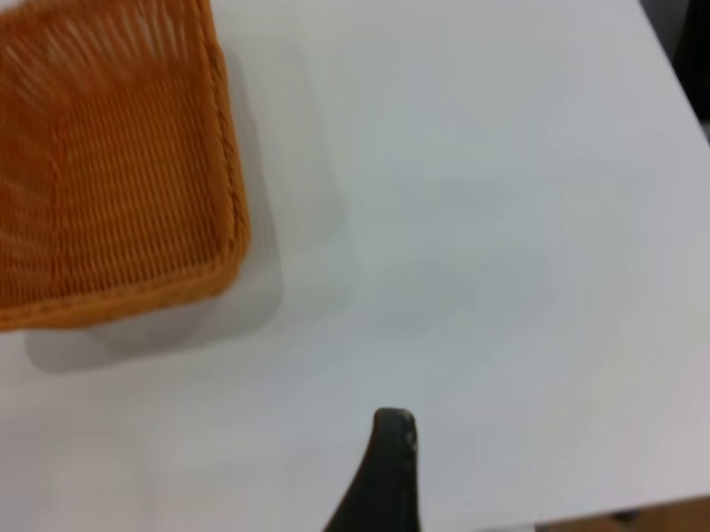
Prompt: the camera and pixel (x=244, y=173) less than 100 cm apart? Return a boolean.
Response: true

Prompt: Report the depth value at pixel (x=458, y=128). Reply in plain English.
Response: It's 55.8 cm away.

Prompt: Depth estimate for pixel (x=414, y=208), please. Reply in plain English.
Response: I'd say 52.9 cm.

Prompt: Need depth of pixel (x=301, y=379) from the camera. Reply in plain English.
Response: 48.0 cm, roughly.

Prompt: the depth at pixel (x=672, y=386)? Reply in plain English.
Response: Approximately 45.2 cm.

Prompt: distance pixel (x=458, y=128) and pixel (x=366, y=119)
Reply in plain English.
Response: Roughly 7.8 cm.

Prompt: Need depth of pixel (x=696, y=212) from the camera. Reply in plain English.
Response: Estimated at 50.3 cm.

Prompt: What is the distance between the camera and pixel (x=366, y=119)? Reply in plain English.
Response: It's about 57.2 cm away.

